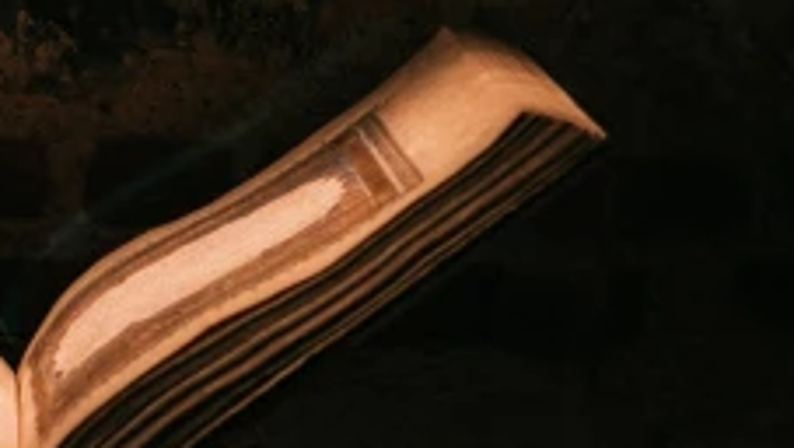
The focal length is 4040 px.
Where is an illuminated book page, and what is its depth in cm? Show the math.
Pixel: (278, 229)
Opposite edges: (26, 397), (529, 61)
Size in the image = sqrt((529 - 26)^2 + (397 - 61)^2) = 605 px
True size: about 17.9 cm
Depth = focal length * true size / size in the image = 4040 * 17.9 / 605 = 119.5 cm
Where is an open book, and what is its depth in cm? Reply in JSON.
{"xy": [106, 327], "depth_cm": 117.8}
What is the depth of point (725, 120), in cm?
134.6
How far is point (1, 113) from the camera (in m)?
1.343
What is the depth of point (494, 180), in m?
1.143
